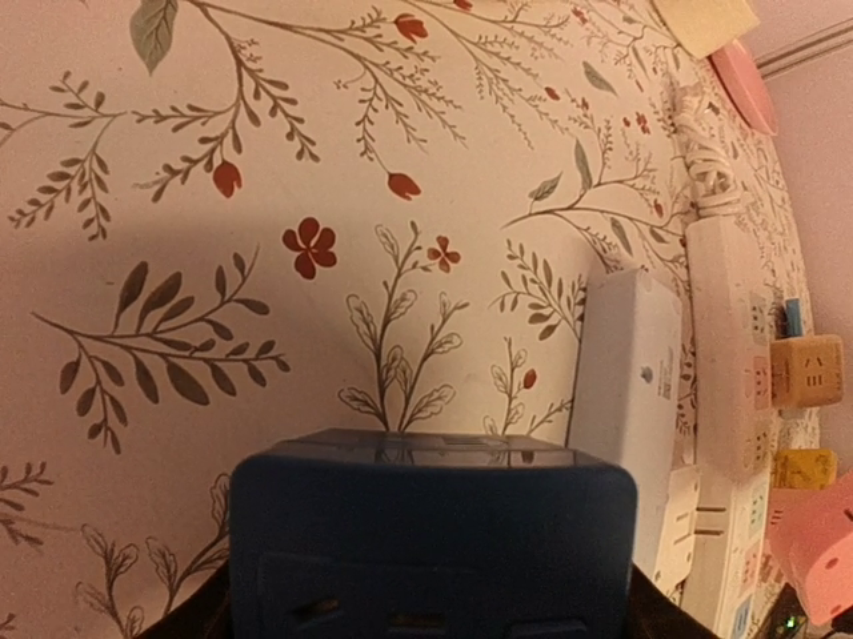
<question>Find the distance between the socket @ column 720, row 306 and the camera.</question>
<answer>approx. 225 mm</answer>
<question>Distance of the cube @ column 808, row 372 from the gripper fingertips?</question>
<answer>approx. 344 mm</answer>
<question>Relative to the hand, does the socket @ column 720, row 306 fall on the left or right?</question>
<answer>right</answer>
